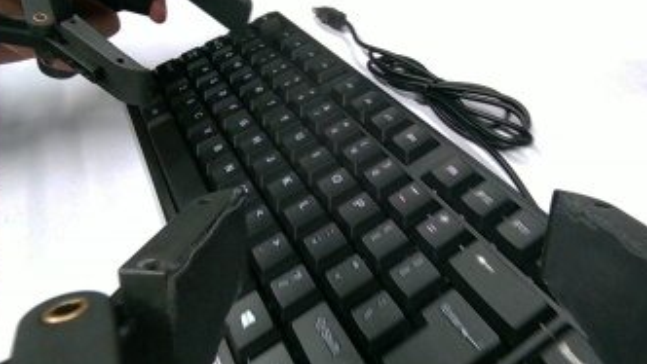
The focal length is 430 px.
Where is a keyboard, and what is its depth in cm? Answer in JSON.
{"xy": [394, 318], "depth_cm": 14.0}
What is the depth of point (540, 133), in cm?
21.2
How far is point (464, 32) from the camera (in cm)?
29.1
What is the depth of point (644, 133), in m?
0.198
